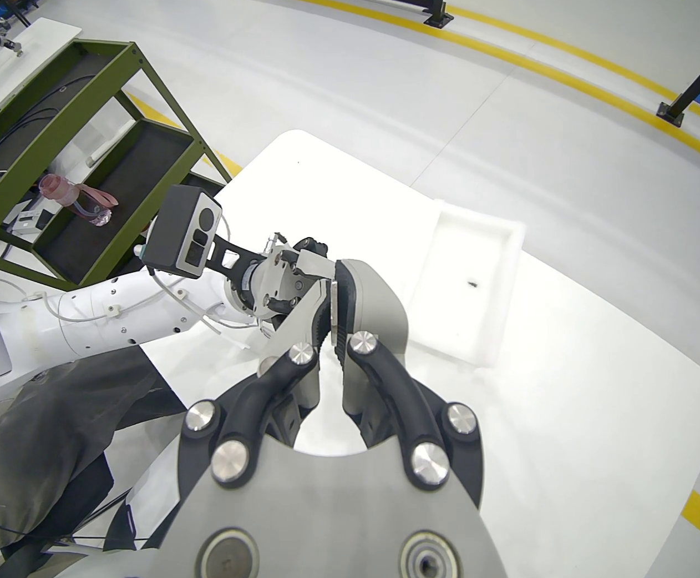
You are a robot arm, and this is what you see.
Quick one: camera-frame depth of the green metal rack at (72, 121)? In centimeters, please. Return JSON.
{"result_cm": 54.5}

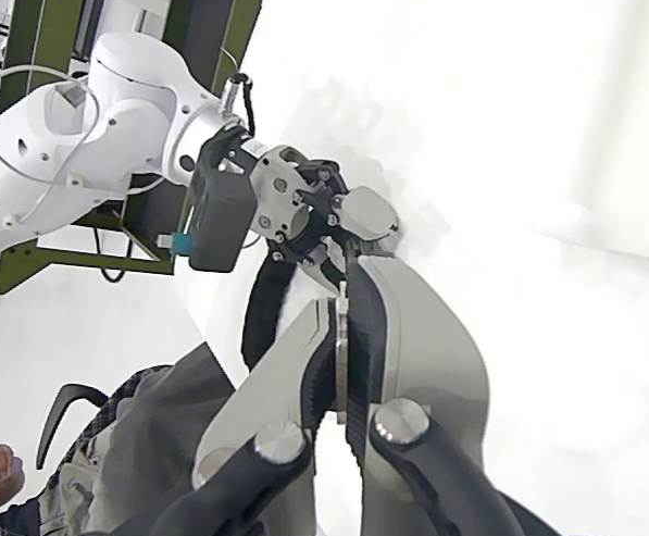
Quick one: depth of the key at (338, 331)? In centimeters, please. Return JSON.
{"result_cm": 11.6}

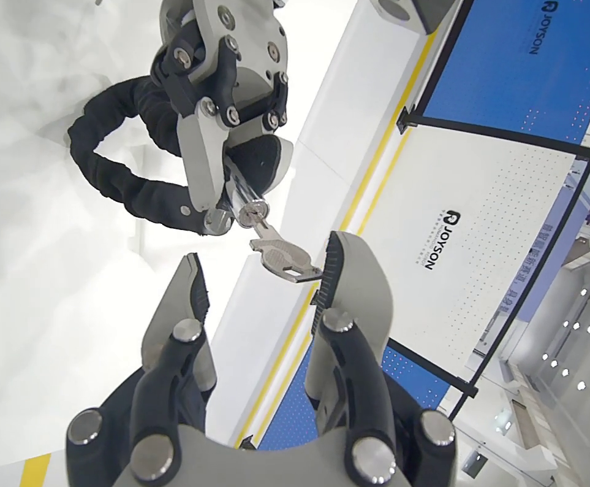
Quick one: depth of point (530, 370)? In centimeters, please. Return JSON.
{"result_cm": 539.5}

